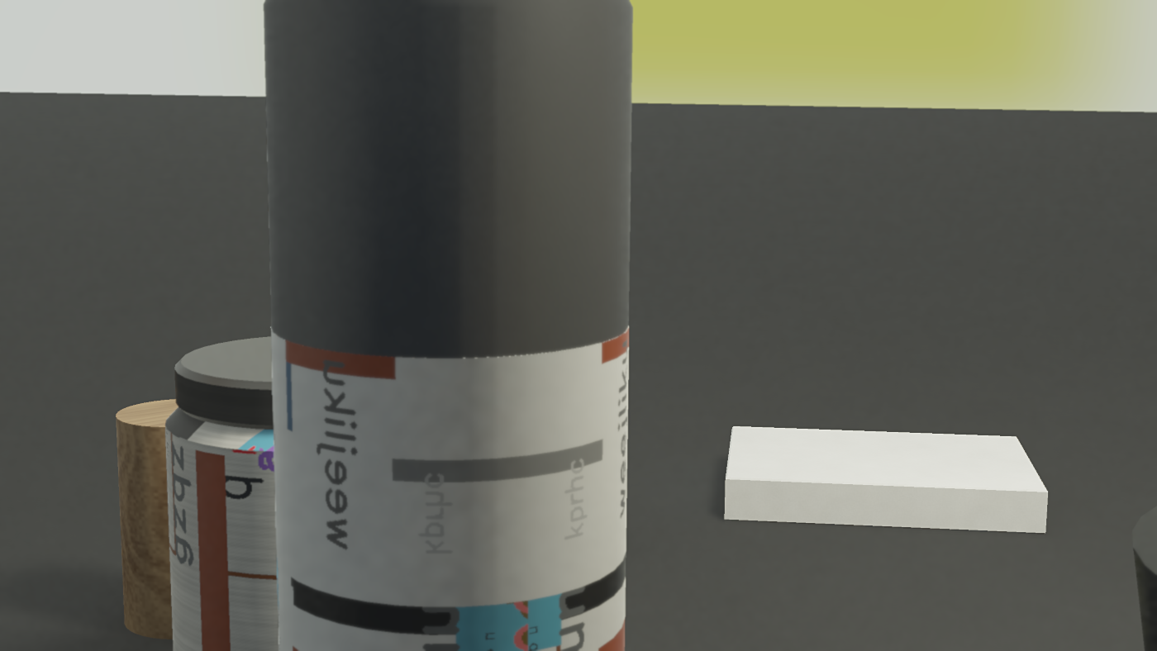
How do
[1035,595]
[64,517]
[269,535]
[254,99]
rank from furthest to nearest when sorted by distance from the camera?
[254,99]
[64,517]
[1035,595]
[269,535]

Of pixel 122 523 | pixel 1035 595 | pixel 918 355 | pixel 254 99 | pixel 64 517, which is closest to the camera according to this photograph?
pixel 122 523

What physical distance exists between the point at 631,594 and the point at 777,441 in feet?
0.629

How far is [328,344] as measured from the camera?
37.6 centimetres

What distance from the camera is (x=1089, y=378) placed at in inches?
43.57

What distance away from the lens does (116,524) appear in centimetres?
76.7

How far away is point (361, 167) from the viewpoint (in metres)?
0.364

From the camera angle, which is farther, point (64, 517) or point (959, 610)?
point (64, 517)

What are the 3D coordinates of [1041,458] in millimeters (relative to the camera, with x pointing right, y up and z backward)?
(251, -72, -898)

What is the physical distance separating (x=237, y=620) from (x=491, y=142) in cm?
21.4

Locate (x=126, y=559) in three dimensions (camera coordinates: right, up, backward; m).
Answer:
(-0.171, -0.089, -0.628)

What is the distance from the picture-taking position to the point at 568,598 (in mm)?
391

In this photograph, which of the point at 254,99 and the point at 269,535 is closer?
the point at 269,535

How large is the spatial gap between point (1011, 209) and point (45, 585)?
1.685 meters

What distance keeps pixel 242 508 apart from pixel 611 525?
0.148 metres

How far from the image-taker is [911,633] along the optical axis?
63.7 centimetres

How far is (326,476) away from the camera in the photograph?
0.382 m

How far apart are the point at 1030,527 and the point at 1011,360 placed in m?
0.419

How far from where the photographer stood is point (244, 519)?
0.502 metres

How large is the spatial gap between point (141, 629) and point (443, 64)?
0.347 metres

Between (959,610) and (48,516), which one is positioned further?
(48,516)

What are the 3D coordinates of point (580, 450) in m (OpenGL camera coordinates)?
(0.000, -0.029, -0.387)

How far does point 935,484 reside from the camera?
0.767 metres
